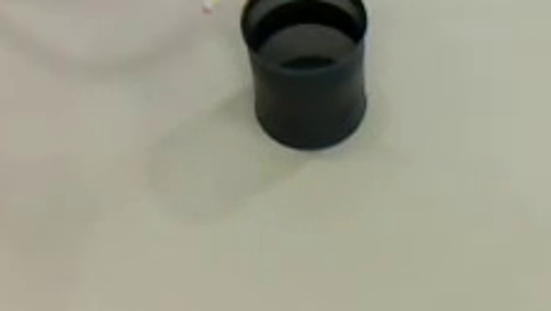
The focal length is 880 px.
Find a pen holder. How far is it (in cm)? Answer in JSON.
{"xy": [304, 23], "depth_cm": 61.3}
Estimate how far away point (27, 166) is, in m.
0.624
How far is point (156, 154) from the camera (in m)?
0.628
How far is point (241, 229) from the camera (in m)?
0.603
